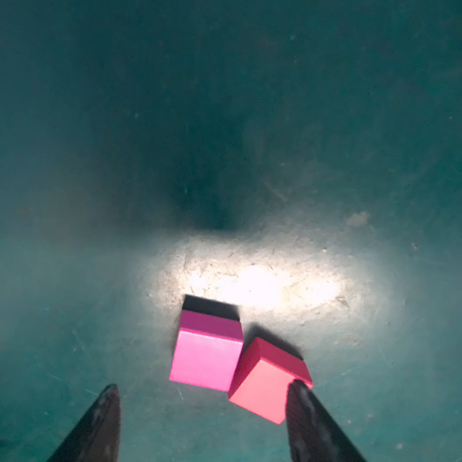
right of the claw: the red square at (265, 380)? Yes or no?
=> yes
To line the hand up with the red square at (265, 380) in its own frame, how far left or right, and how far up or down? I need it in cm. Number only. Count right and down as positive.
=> 3, 4
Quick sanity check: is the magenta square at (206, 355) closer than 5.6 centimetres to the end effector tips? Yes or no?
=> yes
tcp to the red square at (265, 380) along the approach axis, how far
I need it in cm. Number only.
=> 3
